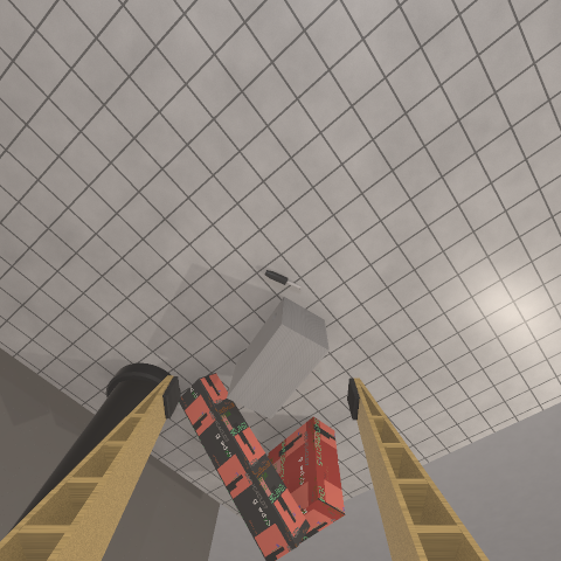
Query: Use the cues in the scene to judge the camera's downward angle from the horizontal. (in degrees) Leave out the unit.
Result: 66
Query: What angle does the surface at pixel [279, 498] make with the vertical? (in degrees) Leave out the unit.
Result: 0
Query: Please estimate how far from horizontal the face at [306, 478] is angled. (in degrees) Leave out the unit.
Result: 90
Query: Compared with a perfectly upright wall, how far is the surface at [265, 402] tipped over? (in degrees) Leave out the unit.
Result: 90
